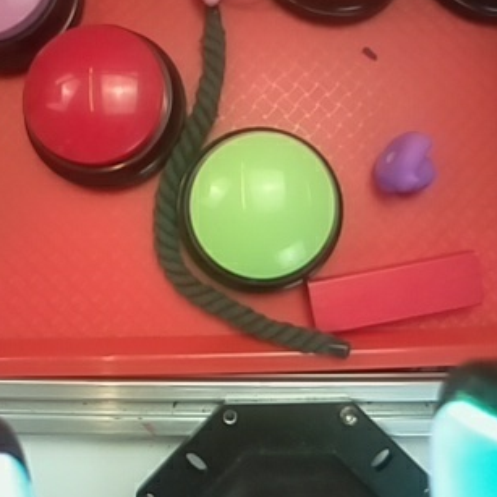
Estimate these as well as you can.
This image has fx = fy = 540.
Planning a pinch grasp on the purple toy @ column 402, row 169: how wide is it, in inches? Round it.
The purple toy @ column 402, row 169: about 1 in.

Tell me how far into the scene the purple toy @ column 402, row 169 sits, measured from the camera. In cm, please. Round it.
The purple toy @ column 402, row 169 sits about 27 cm away.

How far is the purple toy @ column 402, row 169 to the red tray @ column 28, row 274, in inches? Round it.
Just about 8 in.

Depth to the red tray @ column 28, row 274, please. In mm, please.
I'd estimate 290 mm.

